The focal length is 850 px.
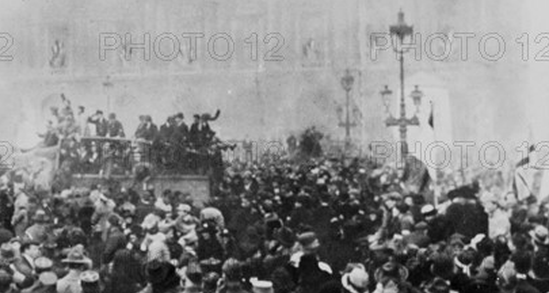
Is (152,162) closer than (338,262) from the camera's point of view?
No

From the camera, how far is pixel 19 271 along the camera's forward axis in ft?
24.8

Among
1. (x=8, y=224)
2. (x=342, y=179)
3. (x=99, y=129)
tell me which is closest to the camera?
(x=8, y=224)

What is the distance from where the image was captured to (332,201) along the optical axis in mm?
12527

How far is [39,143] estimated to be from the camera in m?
20.5

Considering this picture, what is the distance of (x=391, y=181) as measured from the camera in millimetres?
18972

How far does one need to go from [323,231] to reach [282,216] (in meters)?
2.08

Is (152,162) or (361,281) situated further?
(152,162)

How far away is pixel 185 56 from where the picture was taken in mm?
45216

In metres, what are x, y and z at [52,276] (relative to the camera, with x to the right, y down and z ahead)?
(-1.76, 1.02, 6.68)

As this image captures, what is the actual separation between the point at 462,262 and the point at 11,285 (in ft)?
12.5

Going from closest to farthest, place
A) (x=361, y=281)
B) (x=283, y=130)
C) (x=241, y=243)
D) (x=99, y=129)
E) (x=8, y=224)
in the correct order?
(x=361, y=281), (x=241, y=243), (x=8, y=224), (x=99, y=129), (x=283, y=130)

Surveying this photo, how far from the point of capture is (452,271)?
6628 mm

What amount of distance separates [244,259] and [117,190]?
10053 mm

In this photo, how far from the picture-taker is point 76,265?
716 cm

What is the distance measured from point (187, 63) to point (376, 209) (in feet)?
108

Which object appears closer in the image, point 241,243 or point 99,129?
point 241,243

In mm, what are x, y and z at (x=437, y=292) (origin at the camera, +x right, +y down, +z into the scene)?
(1109, 995, 5900)

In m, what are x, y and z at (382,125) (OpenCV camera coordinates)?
(5.39, -1.05, 42.85)

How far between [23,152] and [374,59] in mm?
25828

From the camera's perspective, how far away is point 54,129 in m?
20.6

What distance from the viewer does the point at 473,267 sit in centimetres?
758

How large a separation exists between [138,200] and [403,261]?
7.92 meters
